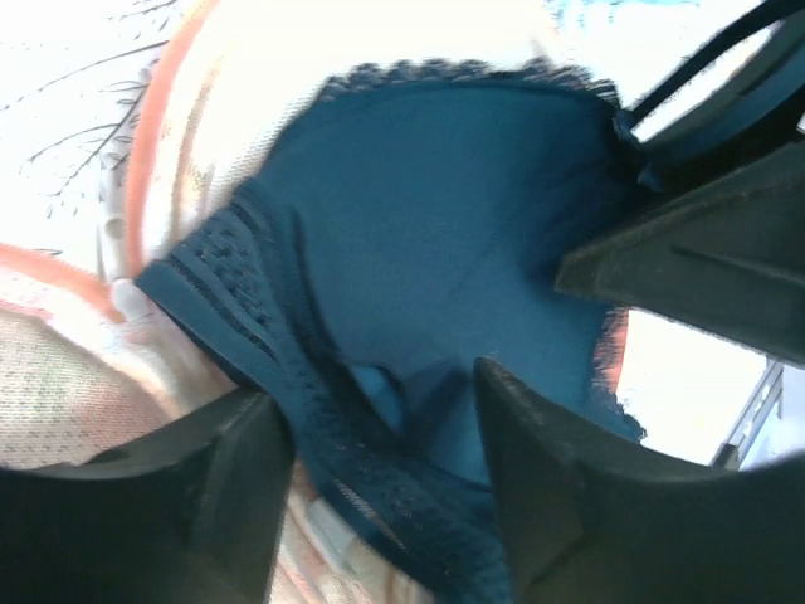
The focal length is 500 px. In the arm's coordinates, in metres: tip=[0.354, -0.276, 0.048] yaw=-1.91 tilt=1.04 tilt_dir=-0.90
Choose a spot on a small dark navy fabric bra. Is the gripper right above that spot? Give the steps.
Small dark navy fabric bra: at (404, 227)
Where the gripper would land: (388, 366)
Gap right in the picture ≈ 0.007 m
Gap up in the picture ≈ 0.043 m
Picture right, in the arm's axes = (cos(yaw), sin(yaw)) = (cos(-1.91), sin(-1.91)) = (-0.333, -0.943)
Picture up, in the arm's axes = (-sin(yaw), cos(yaw)) = (0.943, -0.333)
Move = gap right × picture right + gap up × picture up = 0.007 × (-0.333, -0.943) + 0.043 × (0.943, -0.333) = (0.038, -0.021) m
New position = tip + move = (0.354, -0.276) + (0.038, -0.021) = (0.392, -0.297) m
Distance to move = √(0.038² + (-0.021)²) = 0.043 m
Lined up (within 0.02 m)? 0.043 ≥ 0.02, so no
